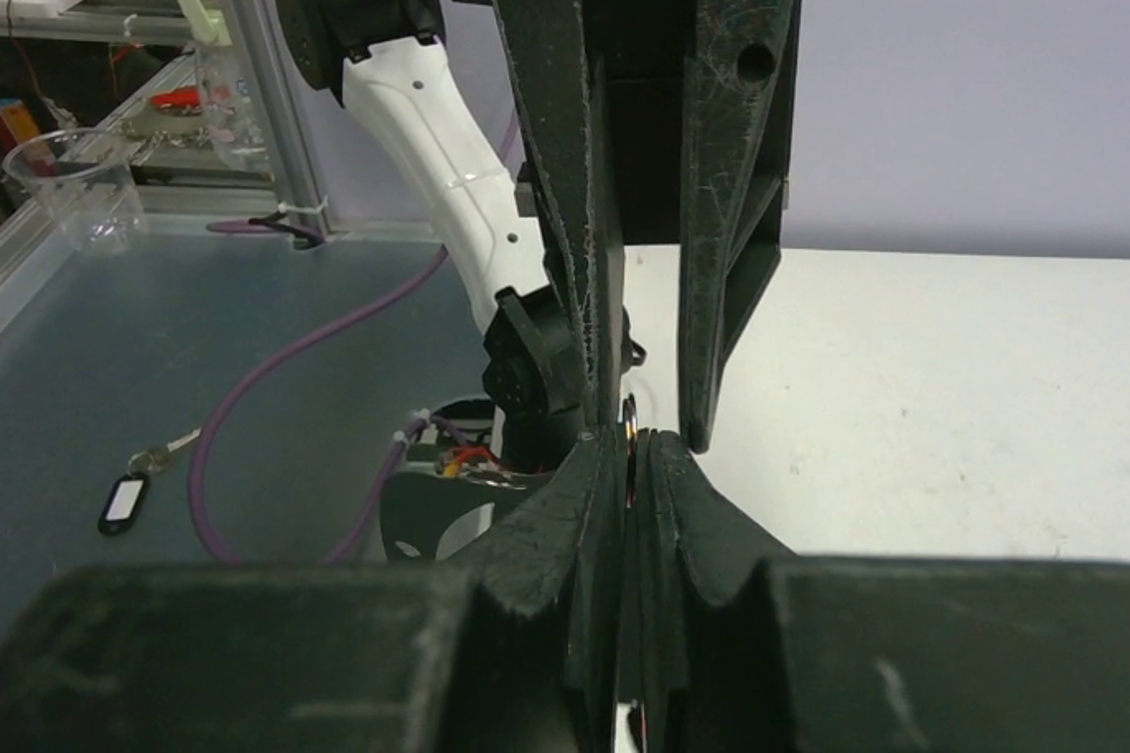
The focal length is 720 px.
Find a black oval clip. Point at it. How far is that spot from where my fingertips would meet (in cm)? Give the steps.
Where the fingertips would meet: at (631, 444), depth ≈ 14.9 cm
Black oval clip: at (129, 490), depth ≈ 48.6 cm
Forward = object depth − fingertip depth = 48.6 − 14.9 = 33.7 cm
Right of the fingertips ≈ -35.2 cm
Down from the fingertips ≈ 7.4 cm
Distance = √(forward² + right² + down²) = √(33.7² + (-35.2)² + 7.4²) = 49.3 cm
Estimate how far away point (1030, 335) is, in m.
0.68
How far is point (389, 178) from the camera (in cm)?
69.3
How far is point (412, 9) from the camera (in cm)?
45.6
